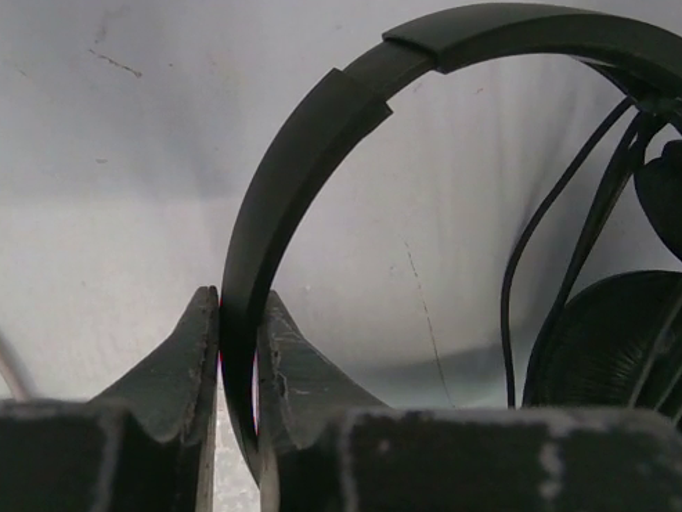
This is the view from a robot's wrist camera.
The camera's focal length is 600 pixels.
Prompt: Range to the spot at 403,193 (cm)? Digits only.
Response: 18.6

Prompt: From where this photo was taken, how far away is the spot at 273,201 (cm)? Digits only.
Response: 10.8

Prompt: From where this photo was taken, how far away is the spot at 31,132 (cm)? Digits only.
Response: 14.9

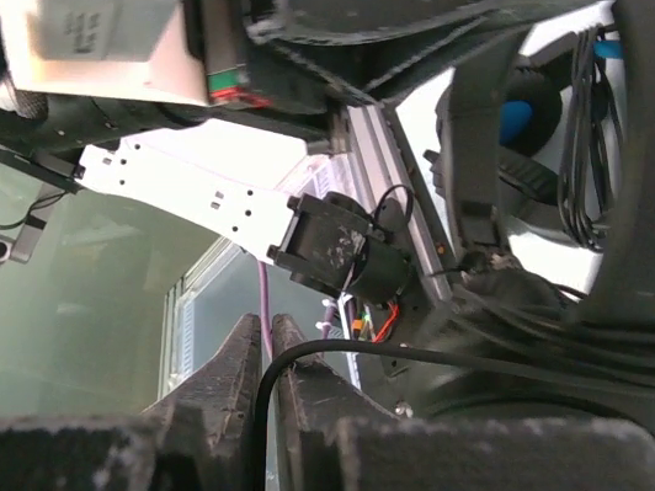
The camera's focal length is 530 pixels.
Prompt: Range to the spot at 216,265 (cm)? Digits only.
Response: 92.8

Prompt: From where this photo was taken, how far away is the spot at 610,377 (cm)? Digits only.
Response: 14.1

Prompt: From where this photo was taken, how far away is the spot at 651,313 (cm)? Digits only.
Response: 13.0

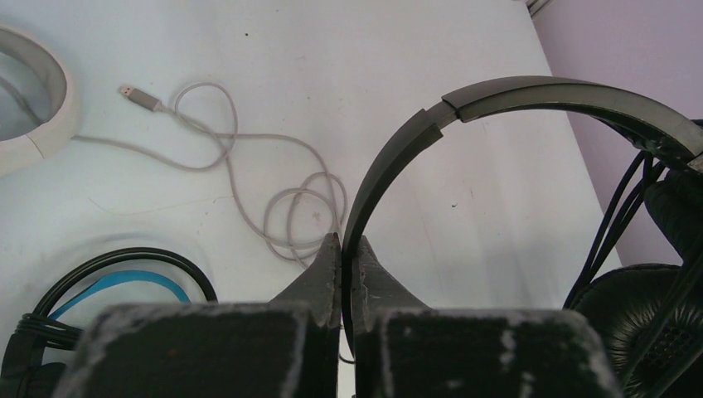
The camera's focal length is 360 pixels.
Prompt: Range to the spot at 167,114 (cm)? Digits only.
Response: 47.1

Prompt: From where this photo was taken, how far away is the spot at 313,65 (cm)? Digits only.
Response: 57.5

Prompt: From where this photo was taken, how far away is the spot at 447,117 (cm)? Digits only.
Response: 9.9

